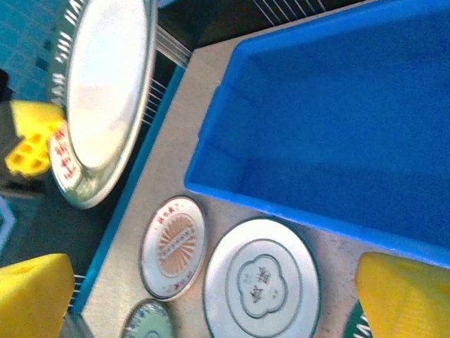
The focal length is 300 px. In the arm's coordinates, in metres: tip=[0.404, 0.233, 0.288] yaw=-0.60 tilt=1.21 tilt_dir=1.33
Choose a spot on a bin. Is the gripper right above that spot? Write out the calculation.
Bin: at (325, 133)
Where the gripper would land: (430, 328)
Error right in the image ≈ -0.035 m
Error up in the image ≈ 0.228 m
Image right, in the arm's axes = (cos(yaw), sin(yaw)) = (cos(-0.60), sin(-0.60)) = (0.825, -0.565)
Image up, in the arm's axes = (-sin(yaw), cos(yaw)) = (0.565, 0.825)
Move = error right × image right + error up × image up = -0.035 × (0.825, -0.565) + 0.228 × (0.565, 0.825) = (0.100, 0.208) m
Goal = tip + move = (0.404, 0.233) + (0.100, 0.208) = (0.504, 0.441) m
Length of the move = √(0.100² + 0.208²) = 0.231 m
Lined up (within 0.02 m)? 0.231 ≥ 0.02, so no
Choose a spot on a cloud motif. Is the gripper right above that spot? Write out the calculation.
Cloud motif: at (261, 284)
Where the gripper would land: (430, 328)
Error right in the image ≈ -0.166 m
Error up in the image ≈ 0.061 m
Image right, in the arm's axes = (cos(yaw), sin(yaw)) = (cos(-0.60), sin(-0.60)) = (0.825, -0.565)
Image up, in the arm's axes = (-sin(yaw), cos(yaw)) = (0.565, 0.825)
Move = error right × image right + error up × image up = -0.166 × (0.825, -0.565) + 0.061 × (0.565, 0.825) = (-0.102, 0.144) m
Goal = tip + move = (0.404, 0.233) + (-0.102, 0.144) = (0.302, 0.377) m
Length of the move = √((-0.102)² + 0.144²) = 0.176 m
Lined up (within 0.02 m)? 0.176 ≥ 0.02, so no
